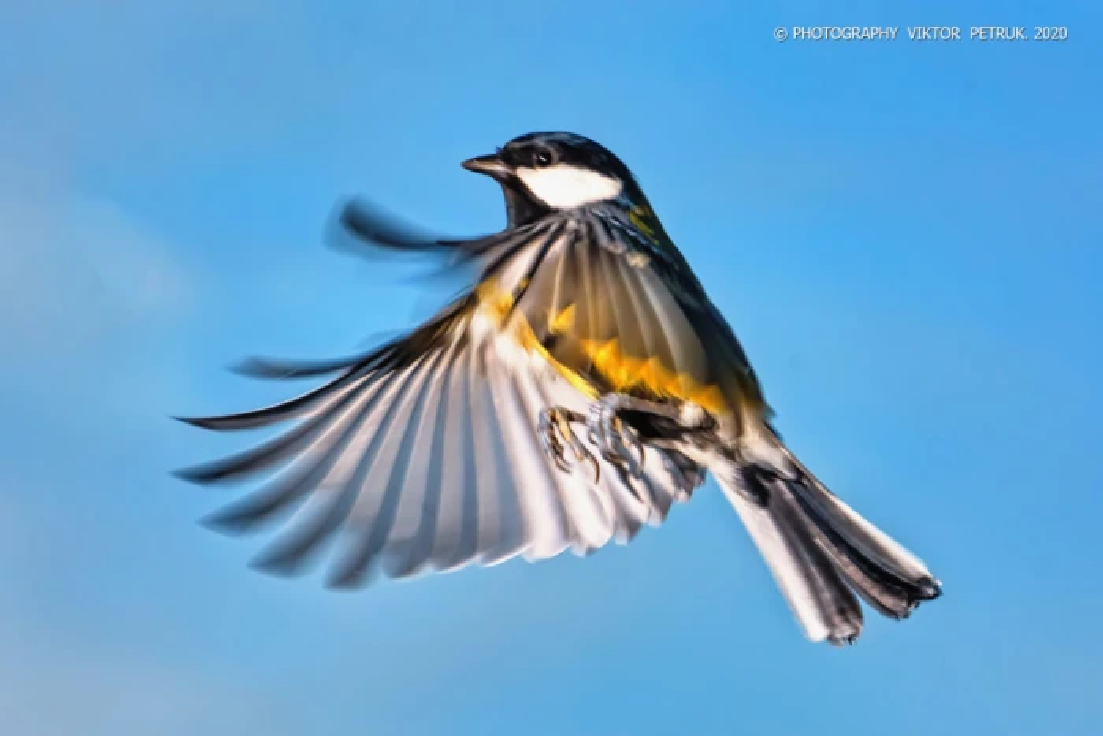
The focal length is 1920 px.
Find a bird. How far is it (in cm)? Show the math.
Position in the image: (545, 410)
Opposite edges: (243, 366), (936, 580)
Size in the image = √((936 - 243)² + (580 - 366)²) = 725 px
Physical size ≈ 15.2 cm
Distance = focal length · physical size / size in the image = 1920 · 15.2 / 725 = 40.3 cm
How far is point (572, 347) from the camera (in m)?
0.38
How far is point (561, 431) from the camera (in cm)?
41.7
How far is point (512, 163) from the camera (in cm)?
41.1
